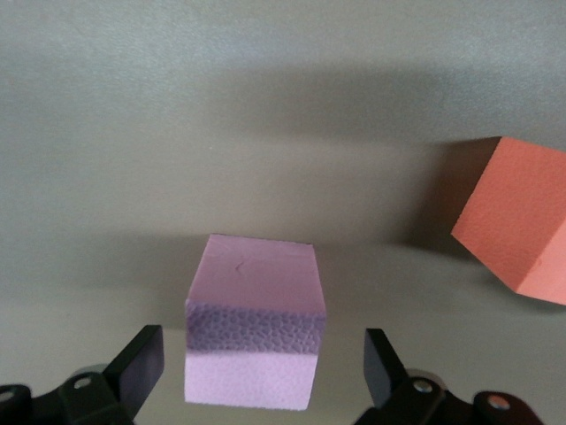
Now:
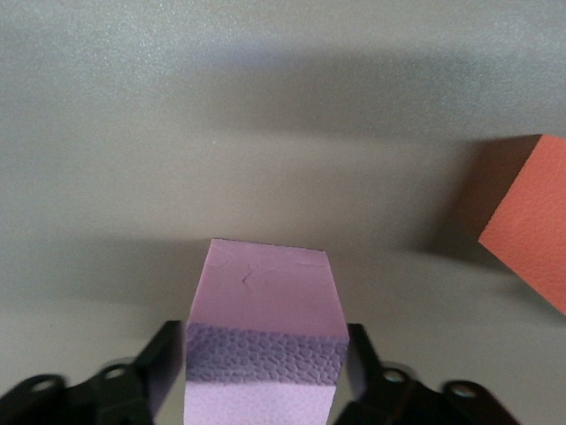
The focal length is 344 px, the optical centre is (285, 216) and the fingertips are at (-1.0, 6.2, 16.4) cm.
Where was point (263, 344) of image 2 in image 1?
[251, 320]
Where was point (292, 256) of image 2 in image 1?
[281, 248]
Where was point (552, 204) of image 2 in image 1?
[508, 198]
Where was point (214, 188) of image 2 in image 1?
[212, 188]
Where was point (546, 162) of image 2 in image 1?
[505, 161]
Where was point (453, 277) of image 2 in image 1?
[430, 268]
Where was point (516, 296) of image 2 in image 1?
[490, 285]
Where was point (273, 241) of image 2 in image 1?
[265, 236]
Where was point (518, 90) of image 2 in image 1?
[477, 98]
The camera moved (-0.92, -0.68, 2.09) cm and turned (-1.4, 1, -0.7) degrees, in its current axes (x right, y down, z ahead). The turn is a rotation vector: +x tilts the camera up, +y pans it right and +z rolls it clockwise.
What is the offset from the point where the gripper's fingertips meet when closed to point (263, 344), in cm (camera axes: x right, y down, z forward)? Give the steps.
In image 1: (251, 320)
Lens distortion: small
Corrected for the turn = (251, 320) rotated by (1.4, -1, 0.7) degrees = (244, 311)
Shift in y = 311 - 344 = -33 px
Pixels from centre = 311 - 216 = 95 px
Depth = (focal length × move down - pixels from centre × move ahead) / shift = (344 × (-0.68) - 95 × 2.09) / (-33) = (-233.92 - 198.55) / (-33) = -432.47 / (-33) = 13.1 cm
Right of the camera = (x - centre x) × depth / focal length = (263 - 285) × 13.1 / 344 = -0.8 cm
Down from the camera = (y - centre y) × depth / focal length = (344 - 216) × 13.1 / 344 = 4.9 cm
Offset = (right, down, depth) - fingertips = (-0.8, 4.9, 13.1) - (-1.0, 6.2, 16.4) = (0.2, -1.3, -3.3) cm
Would the fingertips close on that exact spot? maybe
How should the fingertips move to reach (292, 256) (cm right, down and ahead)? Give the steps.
In image 1: (281, 248)
Lens distortion: small
Corrected for the turn = (281, 248) rotated by (1.4, -1, 0.7) degrees = (275, 239)
Shift in x = 275 - 292 = -17 px
Pixels from centre = 275 - 285 = -10 px
Depth = (focal length × move right - pixels from centre × move ahead) / shift = (344 × (-0.92) - (-10) × 2.09) / (-17) = (-316.48 - (-20.9)) / (-17) = -295.58 / (-17) = 17.4 cm
Right of the camera = (x - centre x) × depth / focal length = (292 - 285) × 17.4 / 344 = 0.4 cm
Down from the camera = (y - centre y) × depth / focal length = (256 - 216) × 17.4 / 344 = 2.0 cm
Offset = (right, down, depth) - fingertips = (0.4, 2.0, 17.4) - (-1.0, 6.2, 16.4) = (1.4, -4.2, 1.0) cm
Would the fingertips close on that exact spot? no
